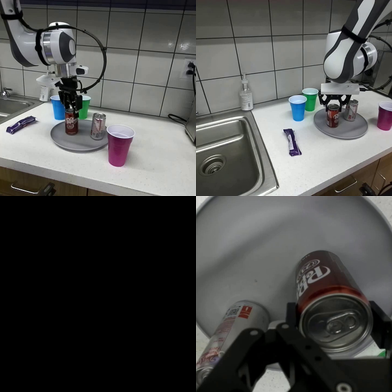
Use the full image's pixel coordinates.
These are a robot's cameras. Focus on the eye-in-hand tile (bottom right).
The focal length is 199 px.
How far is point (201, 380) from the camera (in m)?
0.182
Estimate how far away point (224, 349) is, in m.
0.186
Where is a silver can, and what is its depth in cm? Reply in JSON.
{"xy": [227, 334], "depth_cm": 20.2}
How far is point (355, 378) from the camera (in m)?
0.082
